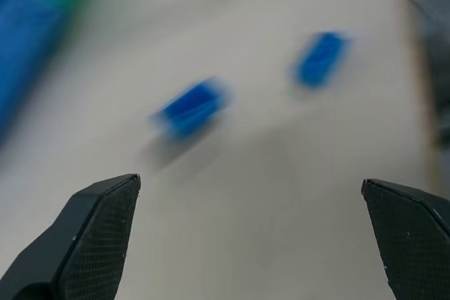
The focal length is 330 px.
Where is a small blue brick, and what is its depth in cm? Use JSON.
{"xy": [317, 64], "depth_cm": 17.2}
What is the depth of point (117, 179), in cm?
9.2
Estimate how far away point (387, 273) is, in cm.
8.8
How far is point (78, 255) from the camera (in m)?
0.061
